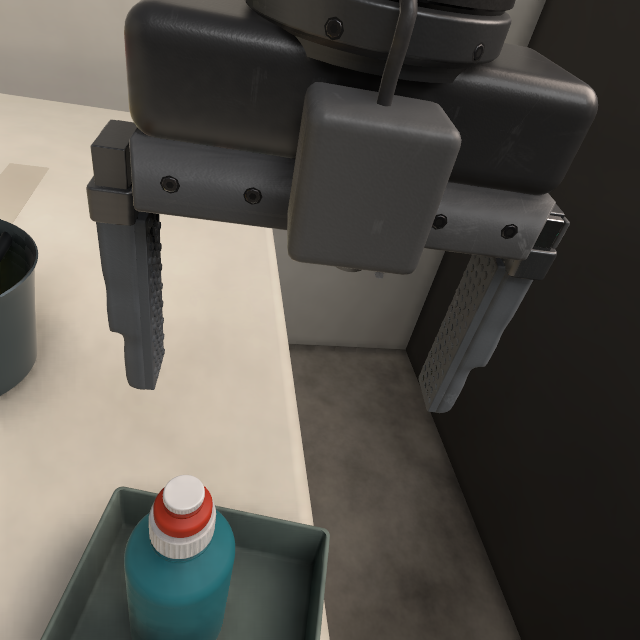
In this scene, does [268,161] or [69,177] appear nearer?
[268,161]

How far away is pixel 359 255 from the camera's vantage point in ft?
0.381

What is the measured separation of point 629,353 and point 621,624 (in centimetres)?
44.1

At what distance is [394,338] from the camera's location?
66.70 inches

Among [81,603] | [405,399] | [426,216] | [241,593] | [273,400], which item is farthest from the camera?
[405,399]

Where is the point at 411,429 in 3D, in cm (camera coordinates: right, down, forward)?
(26.7, 32.0, 146.4)

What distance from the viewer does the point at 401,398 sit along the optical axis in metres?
1.556

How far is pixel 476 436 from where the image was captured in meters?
1.267

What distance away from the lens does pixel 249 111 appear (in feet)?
0.376

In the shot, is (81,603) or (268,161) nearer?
(268,161)

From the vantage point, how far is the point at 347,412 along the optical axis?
1467mm

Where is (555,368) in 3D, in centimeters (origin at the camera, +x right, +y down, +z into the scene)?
(47.1, 9.7, 100.2)

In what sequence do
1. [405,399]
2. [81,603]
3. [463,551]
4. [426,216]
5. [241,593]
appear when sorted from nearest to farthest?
[426,216]
[81,603]
[241,593]
[463,551]
[405,399]

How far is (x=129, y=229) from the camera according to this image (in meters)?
0.147

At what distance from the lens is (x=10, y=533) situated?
327mm

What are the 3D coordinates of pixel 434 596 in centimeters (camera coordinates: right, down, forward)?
(25.1, 60.5, 109.7)

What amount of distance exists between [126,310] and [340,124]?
0.340 feet

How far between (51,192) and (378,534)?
986 mm

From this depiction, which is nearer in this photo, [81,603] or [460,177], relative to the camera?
[460,177]

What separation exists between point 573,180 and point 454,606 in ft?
3.037

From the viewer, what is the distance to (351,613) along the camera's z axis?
103.6 centimetres

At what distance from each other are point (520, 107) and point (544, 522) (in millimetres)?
1078

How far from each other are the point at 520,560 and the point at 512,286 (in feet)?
3.632
